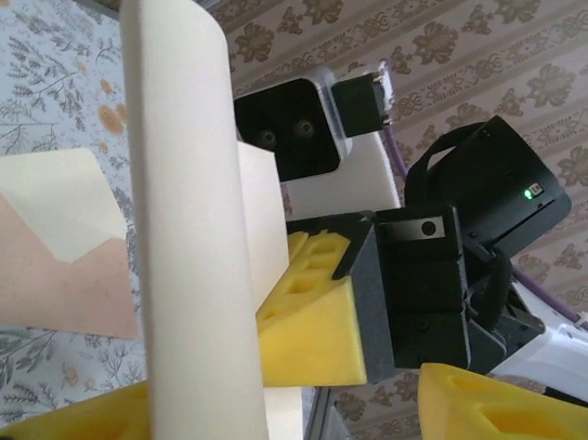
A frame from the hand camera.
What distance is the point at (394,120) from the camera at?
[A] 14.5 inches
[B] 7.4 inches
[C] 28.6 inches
[C]
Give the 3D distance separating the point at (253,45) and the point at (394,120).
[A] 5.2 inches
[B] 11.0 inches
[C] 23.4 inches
[B]
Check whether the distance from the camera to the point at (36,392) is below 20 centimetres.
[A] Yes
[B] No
[B]
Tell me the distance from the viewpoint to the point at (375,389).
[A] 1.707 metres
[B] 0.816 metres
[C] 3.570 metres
[B]
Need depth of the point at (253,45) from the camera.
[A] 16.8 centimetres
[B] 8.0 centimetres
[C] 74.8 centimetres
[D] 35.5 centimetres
[C]
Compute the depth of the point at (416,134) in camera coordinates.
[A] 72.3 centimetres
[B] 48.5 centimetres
[A]
